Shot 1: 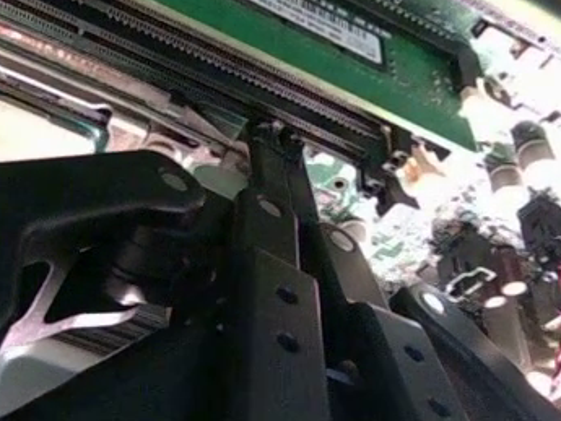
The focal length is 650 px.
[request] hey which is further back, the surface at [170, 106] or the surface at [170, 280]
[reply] The surface at [170, 106].
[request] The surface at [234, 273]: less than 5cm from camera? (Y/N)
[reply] N.
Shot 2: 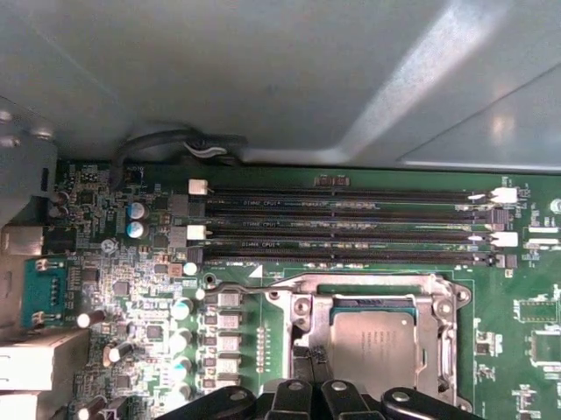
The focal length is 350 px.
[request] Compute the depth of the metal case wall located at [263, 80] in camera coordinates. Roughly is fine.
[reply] About 9cm.
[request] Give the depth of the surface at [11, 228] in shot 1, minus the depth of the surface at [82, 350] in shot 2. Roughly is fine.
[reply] -8cm.
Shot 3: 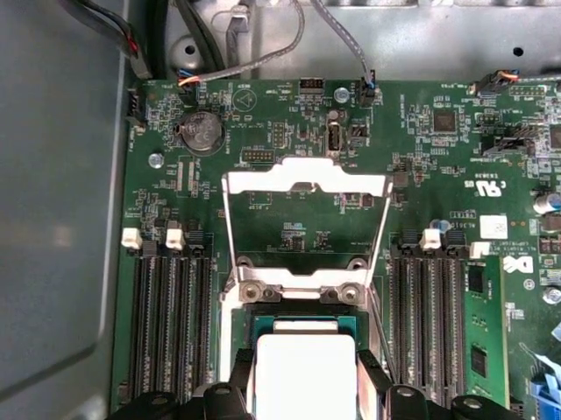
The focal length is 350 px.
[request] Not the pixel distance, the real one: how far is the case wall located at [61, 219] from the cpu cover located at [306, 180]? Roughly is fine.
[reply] About 10cm.
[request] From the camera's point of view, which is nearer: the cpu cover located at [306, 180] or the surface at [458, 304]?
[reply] The cpu cover located at [306, 180].
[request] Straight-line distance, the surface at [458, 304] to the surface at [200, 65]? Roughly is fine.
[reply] About 18cm.
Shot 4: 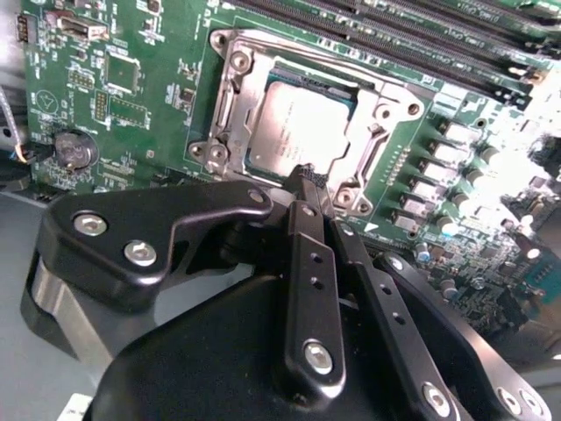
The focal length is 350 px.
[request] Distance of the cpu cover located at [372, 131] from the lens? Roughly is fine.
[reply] About 17cm.
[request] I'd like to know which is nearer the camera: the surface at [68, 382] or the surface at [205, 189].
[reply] The surface at [205, 189].
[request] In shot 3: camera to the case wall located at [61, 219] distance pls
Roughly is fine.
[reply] About 13cm.
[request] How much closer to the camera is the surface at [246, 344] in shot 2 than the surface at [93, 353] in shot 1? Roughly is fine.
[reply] 7cm.
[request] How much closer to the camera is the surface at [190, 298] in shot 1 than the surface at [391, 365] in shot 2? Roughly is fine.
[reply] 6cm.
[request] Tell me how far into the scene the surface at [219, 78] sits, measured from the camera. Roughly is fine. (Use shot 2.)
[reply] About 9cm.
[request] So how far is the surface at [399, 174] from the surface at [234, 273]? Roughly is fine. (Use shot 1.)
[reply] About 7cm.
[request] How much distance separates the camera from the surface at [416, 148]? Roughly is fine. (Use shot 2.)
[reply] About 14cm.
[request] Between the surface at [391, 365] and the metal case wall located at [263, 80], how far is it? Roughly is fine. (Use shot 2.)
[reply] About 14cm.
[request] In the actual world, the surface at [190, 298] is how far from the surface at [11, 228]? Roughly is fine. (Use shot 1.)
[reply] About 3cm.
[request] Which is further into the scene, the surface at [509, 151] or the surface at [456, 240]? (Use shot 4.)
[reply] The surface at [456, 240].
